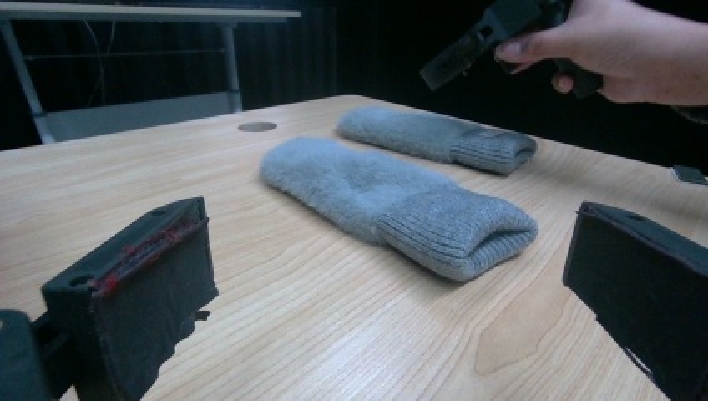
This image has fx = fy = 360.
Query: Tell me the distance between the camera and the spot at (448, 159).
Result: about 36.9 centimeters
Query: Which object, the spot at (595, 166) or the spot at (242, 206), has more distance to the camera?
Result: the spot at (595, 166)
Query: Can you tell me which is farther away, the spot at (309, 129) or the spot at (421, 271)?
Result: the spot at (309, 129)
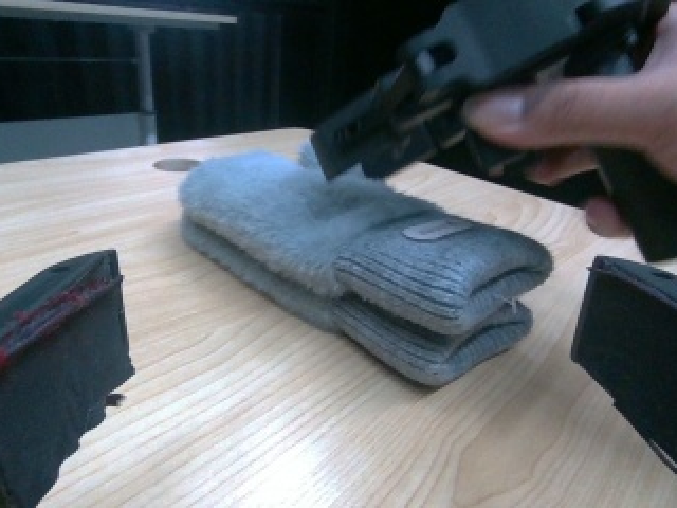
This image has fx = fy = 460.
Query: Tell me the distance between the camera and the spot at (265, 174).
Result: about 26.6 centimeters
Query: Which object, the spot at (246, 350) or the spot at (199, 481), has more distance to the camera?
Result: the spot at (246, 350)
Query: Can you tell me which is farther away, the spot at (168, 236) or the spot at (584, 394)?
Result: the spot at (168, 236)
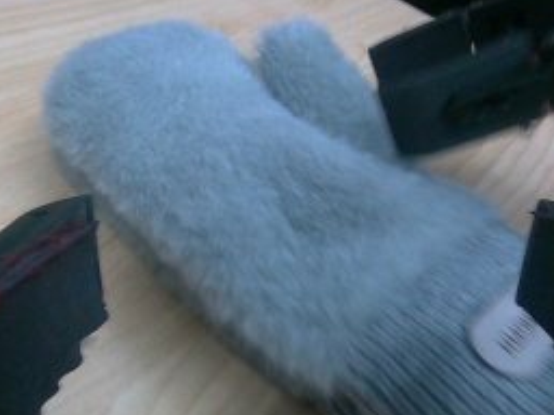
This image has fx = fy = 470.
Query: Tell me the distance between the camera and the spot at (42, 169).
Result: about 19.6 centimeters
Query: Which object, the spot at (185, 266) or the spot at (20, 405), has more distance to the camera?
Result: the spot at (185, 266)
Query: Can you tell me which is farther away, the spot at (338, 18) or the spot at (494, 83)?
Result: the spot at (338, 18)
